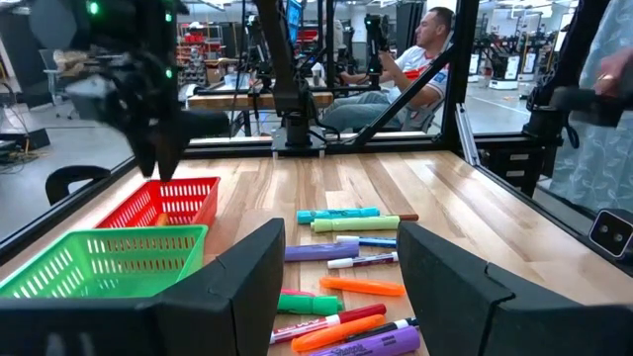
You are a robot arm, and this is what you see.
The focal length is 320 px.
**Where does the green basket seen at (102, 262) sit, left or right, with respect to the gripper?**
left

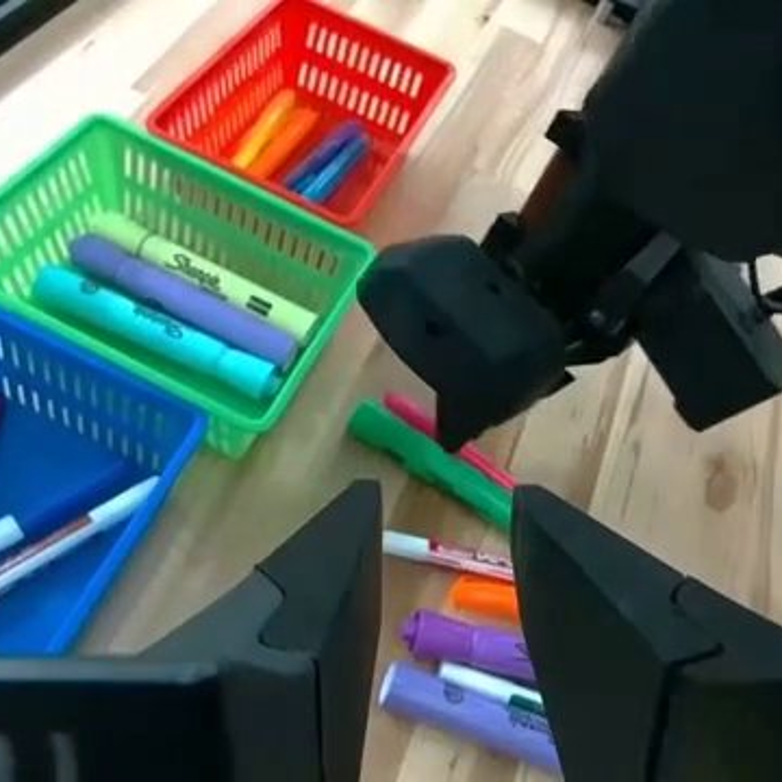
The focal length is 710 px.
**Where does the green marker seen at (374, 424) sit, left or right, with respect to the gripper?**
left

